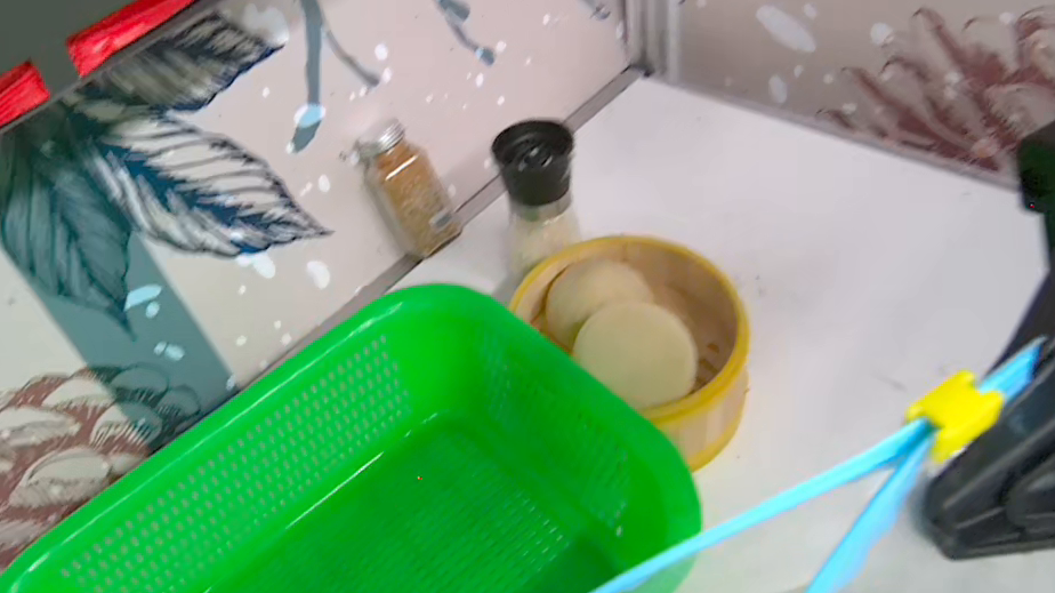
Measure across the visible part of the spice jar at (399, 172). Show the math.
True size ≈ 11.5 cm
Endpoints: (377, 128), (437, 249)
Apparent size = √((437 - 377)² + (249 - 128)²) = 135 px
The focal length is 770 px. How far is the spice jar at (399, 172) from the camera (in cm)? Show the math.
Depth = focal length · true size / apparent size = 770 · 11.5 / 135 = 65.6 cm
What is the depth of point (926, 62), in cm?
68.5
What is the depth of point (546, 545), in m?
0.496
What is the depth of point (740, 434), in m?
0.521
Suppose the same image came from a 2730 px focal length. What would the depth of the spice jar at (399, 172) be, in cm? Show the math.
Depth = focal length · true size / apparent size = 2730 · 11.5 / 135 = 232.6 cm
